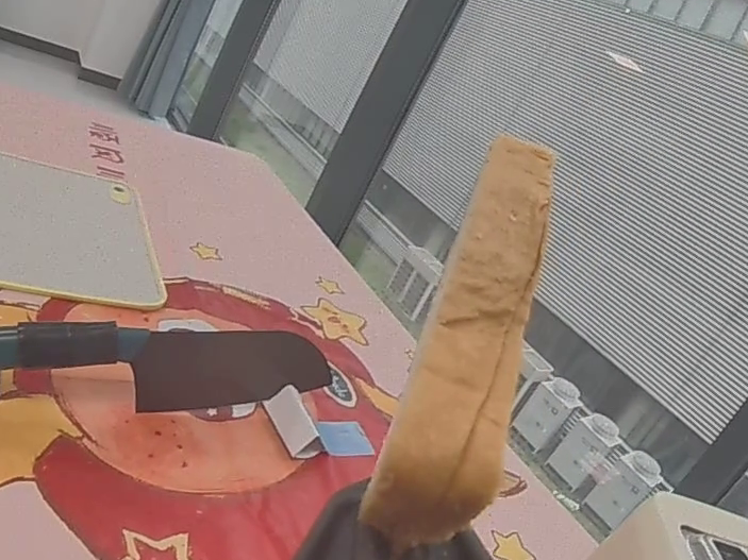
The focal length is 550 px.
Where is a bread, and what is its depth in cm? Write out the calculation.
Position in the image: (470, 355)
Opposite edges: (423, 332), (521, 365)
Size in pixels = √((521 − 423)² + (365 − 332)²) = 103 px
True size ≈ 1.5 cm
Depth = focal length × true size ÷ size in pixels = 550 × 1.5 ÷ 103 = 8.0 cm
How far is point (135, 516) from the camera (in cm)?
27.9
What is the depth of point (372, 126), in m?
1.89
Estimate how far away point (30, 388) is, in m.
0.32
